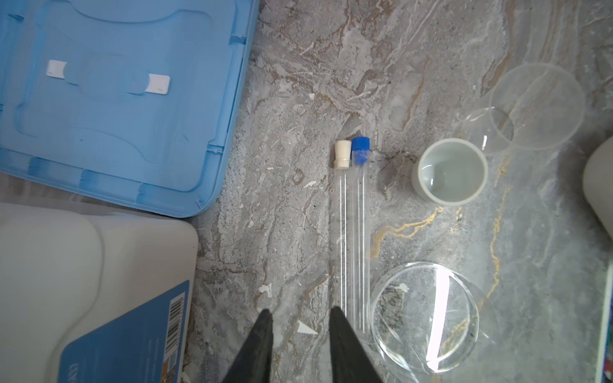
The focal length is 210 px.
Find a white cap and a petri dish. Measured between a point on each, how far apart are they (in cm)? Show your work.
White cap: at (343, 145), depth ≈ 18.7 cm
Petri dish: at (424, 310), depth ≈ 18.2 cm
Offset in the image plane ≈ 14.8 cm
Depth offset = 18.7 - 18.2 = 0.5 cm
Total distance = sqrt(offset in the image plane^2 + depth offset^2) = sqrt(14.8^2 + 0.5^2) = 14.8 cm
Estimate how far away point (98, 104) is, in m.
0.239
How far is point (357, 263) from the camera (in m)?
0.192
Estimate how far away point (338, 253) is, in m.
0.196
